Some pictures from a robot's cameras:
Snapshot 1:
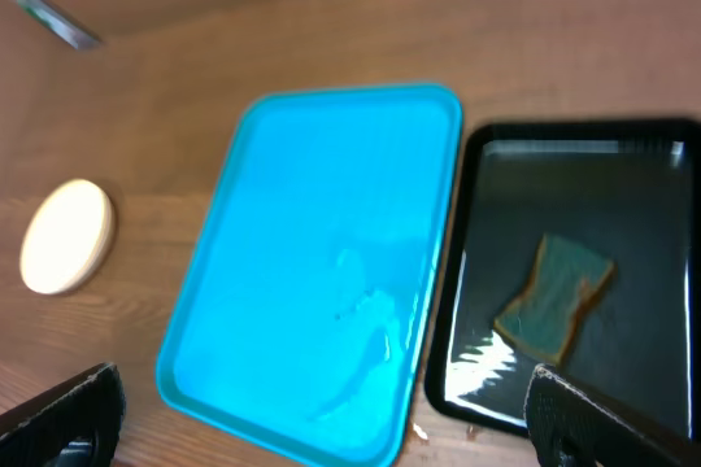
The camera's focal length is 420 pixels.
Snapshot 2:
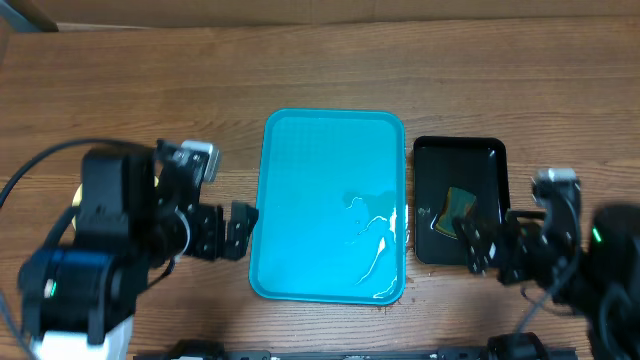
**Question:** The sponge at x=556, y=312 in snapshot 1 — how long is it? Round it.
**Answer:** 10 cm

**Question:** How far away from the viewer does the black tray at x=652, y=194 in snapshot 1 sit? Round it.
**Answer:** 34 cm

